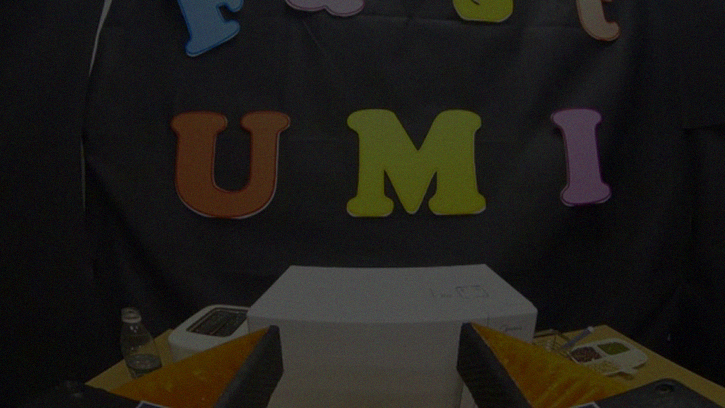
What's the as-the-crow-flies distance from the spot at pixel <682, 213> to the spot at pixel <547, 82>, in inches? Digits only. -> 25.4
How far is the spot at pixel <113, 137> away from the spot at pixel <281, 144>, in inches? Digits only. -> 17.4
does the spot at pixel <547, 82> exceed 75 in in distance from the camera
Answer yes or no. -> no
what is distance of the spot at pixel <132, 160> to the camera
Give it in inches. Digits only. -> 32.7
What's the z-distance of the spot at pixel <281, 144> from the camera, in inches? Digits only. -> 35.5
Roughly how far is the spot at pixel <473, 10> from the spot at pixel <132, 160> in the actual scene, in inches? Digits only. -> 40.0
